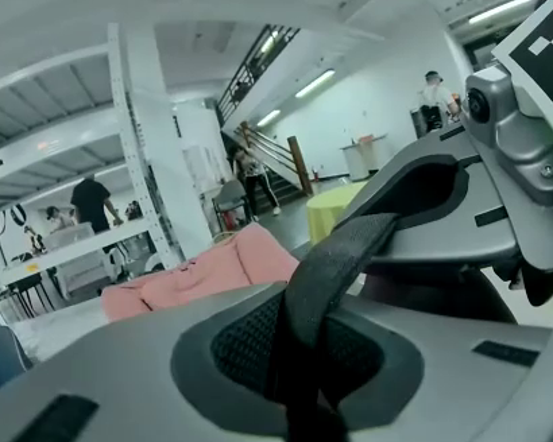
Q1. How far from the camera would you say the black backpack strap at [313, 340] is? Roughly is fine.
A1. 8 cm.

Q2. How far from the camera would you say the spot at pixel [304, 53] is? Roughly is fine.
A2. 268 cm.

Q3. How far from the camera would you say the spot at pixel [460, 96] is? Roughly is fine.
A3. 199 cm.

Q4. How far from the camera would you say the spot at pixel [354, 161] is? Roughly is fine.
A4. 392 cm.

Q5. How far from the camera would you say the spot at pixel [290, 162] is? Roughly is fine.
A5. 446 cm.

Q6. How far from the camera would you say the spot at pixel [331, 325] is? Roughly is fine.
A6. 8 cm.

